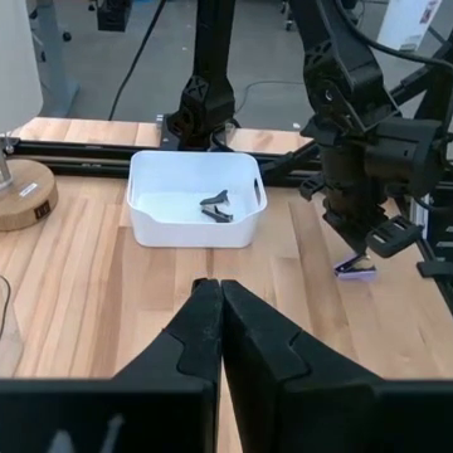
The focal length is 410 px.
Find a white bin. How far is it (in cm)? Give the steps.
Position in the image: (178, 178)
Endpoints: (196, 152), (196, 247)
Size in pixels = 247 − 152 = 95 px
Actual size ≈ 15.3 cm
Distance = focal length × actual size / size in pixels = 410 × 15.3 / 95 = 66.0 cm
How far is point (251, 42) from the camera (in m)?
3.433
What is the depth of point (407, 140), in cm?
41.5
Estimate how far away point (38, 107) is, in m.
0.542
